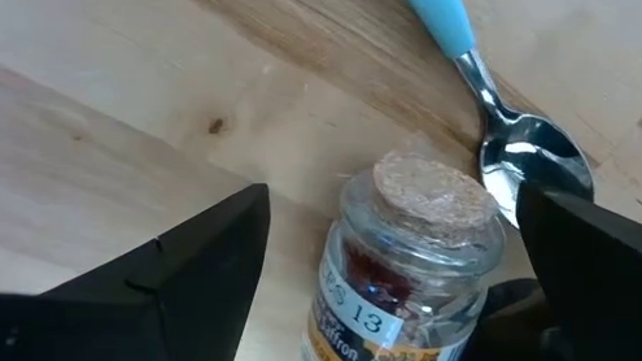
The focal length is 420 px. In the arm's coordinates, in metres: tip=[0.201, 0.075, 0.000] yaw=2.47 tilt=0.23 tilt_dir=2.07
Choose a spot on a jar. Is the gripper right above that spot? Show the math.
Jar: pixel (415, 235)
Where the gripper would land: (404, 206)
Error right in the picture ≈ -0.004 m
Error up in the picture ≈ 0.007 m (measured parallel to the ground, though from here the point appears below the landing spot)
Picture right, in the arm's axes = (cos(yaw), sin(yaw)) = (cos(2.47), sin(2.47)) = (-0.783, 0.622)
Picture up, in the arm's axes = (-sin(yaw), cos(yaw)) = (-0.622, -0.783)
Move = error right × picture right + error up × picture up = -0.004 × (-0.783, 0.622) + 0.007 × (-0.622, -0.783) = (-0.001, -0.008) m
Goal = tip + move = (0.201, 0.075) + (-0.001, -0.008) = (0.200, 0.067) m
Distance to move = √((-0.001)² + (-0.008)²) = 0.008 m
Lined up (within 0.02 m)? 0.008 < 0.02, so yes
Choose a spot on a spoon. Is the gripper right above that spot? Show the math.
Spoon: pixel (528, 151)
Where the gripper would land: (404, 206)
Error right in the picture ≈ 0.042 m
Error up in the picture ≈ 0.005 m
Picture right, in the arm's axes = (cos(yaw), sin(yaw)) = (cos(2.47), sin(2.47)) = (-0.783, 0.622)
Picture up, in the arm's axes = (-sin(yaw), cos(yaw)) = (-0.622, -0.783)
Move = error right × picture right + error up × picture up = 0.042 × (-0.783, 0.622) + 0.005 × (-0.622, -0.783) = (-0.036, 0.022) m
Goal = tip + move = (0.201, 0.075) + (-0.036, 0.022) = (0.165, 0.097) m
Distance to move = √((-0.036)² + 0.022²) = 0.042 m
Lined up (within 0.02 m)? 0.042 ≥ 0.02, so no
